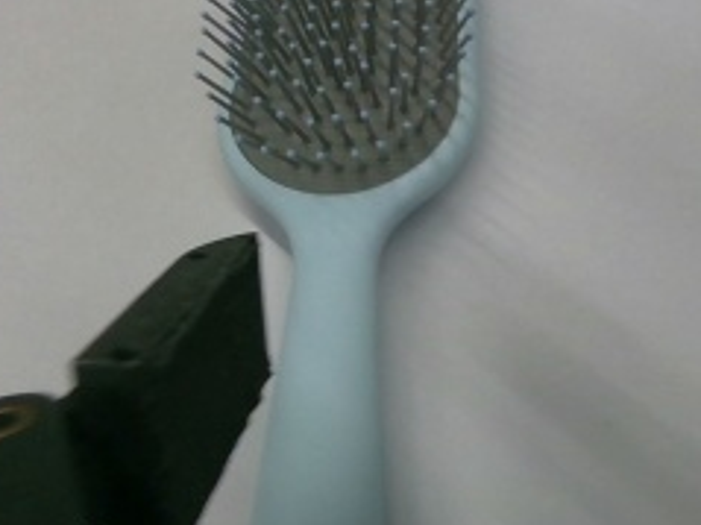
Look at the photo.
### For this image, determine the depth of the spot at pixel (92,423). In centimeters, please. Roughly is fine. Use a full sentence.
The spot at pixel (92,423) has a depth from the camera of 7 centimeters.

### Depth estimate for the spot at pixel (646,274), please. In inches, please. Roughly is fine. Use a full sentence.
The distance from the camera to the spot at pixel (646,274) is 6 inches.

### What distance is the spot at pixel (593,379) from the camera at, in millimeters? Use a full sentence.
From the lens, the spot at pixel (593,379) is about 150 millimeters away.

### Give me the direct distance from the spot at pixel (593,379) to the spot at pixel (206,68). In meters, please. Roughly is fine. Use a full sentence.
A string stretched from the spot at pixel (593,379) to the spot at pixel (206,68) would measure 0.15 meters.

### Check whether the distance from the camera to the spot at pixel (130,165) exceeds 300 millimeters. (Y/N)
N.

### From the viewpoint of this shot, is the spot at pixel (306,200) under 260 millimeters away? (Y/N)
Y.

